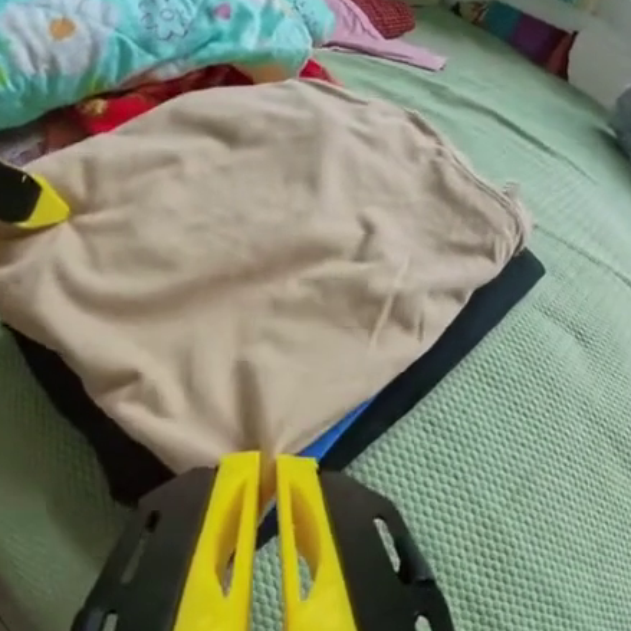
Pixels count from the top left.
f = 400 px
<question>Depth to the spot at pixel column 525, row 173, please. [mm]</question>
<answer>628</answer>
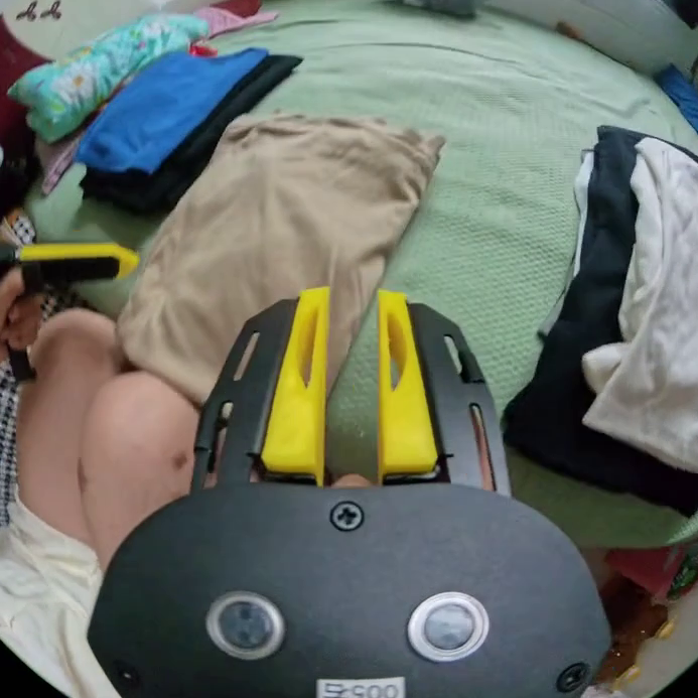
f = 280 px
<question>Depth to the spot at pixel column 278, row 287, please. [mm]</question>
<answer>275</answer>
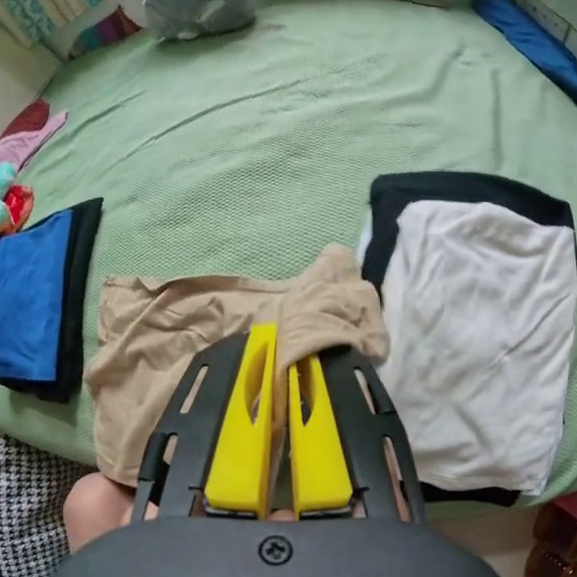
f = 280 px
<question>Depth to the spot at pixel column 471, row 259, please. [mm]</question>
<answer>279</answer>
